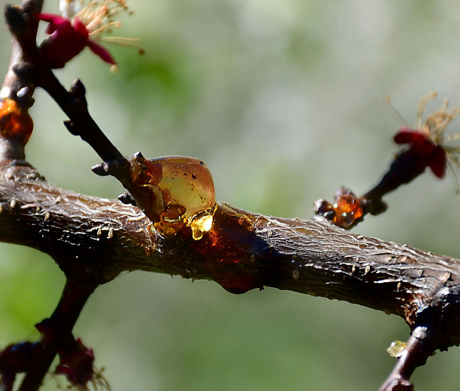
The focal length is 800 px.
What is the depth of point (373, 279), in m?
0.10
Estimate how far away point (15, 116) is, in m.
0.13
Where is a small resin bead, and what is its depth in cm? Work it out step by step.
Position in the image: (175, 192)
Endpoints: (131, 158), (212, 222)
Apparent size = √((212 − 131)² + (222 − 158)²) = 103 px
Real size ≈ 1.3 cm
Distance = focal length × real size ÷ apparent size = 800 × 1.3 ÷ 103 = 10.1 cm
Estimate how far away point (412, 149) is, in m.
0.14
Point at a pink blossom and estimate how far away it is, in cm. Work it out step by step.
Position in the image: (68, 40)
Endpoints: (35, 15), (116, 63)
Apparent size = √((116 − 35)² + (63 − 15)²) = 94 px
Real size ≈ 1.5 cm
Distance = focal length × real size ÷ apparent size = 800 × 1.5 ÷ 94 = 12.8 cm
